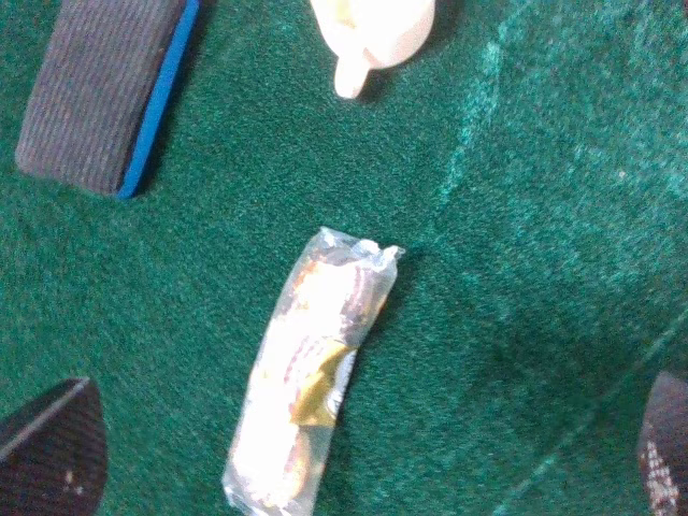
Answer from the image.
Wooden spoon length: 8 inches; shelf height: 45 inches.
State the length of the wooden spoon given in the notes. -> 8 inches
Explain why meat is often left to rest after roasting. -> Resting lets the juices settle back through the meat, so it stays moist when cut.
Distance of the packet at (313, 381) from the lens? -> 26.8 centimetres
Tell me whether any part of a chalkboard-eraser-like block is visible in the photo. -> Yes, a block like that is partly visible at the top left.
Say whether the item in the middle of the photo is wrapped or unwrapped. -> It is wrapped in clear plastic.
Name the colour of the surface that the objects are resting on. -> The surface is dark green.
